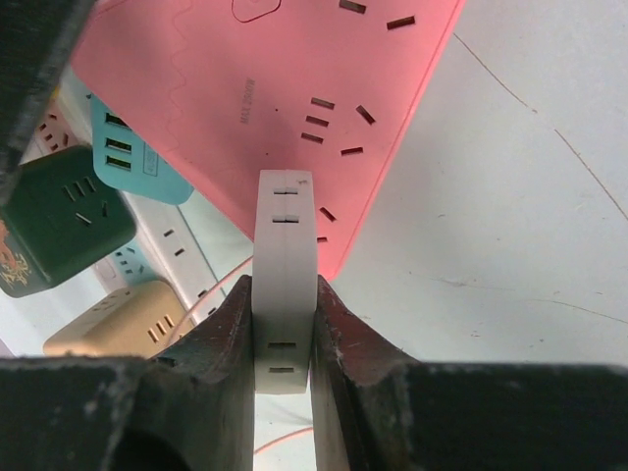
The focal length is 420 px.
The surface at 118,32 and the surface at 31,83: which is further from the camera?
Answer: surface at 118,32
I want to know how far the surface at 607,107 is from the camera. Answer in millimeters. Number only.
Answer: 135
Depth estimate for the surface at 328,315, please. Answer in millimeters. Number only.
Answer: 105
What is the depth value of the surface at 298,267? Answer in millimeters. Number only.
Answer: 112
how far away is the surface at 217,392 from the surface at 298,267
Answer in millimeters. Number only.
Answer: 52
